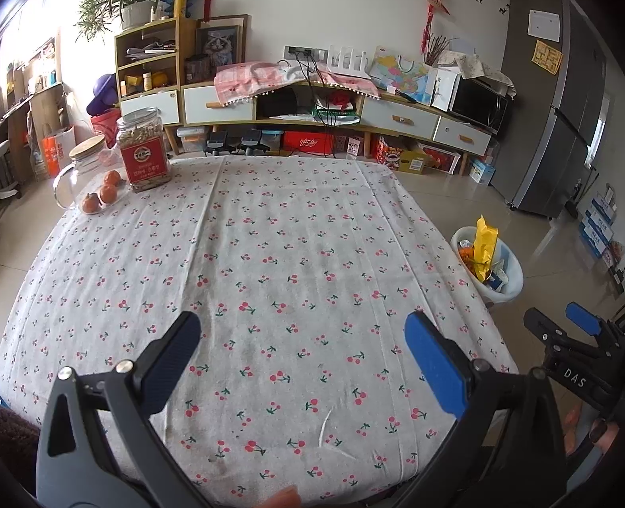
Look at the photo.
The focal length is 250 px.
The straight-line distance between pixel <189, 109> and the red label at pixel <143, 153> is 89 cm.
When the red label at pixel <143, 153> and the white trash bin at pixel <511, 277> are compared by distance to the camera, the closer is the red label.
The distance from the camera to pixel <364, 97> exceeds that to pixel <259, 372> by 82 cm.
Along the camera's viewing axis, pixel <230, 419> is 17 cm out.
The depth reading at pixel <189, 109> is 96 cm.
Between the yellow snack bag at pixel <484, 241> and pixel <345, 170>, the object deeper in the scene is pixel <345, 170>.
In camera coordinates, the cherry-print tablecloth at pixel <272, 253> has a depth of 32 cm.
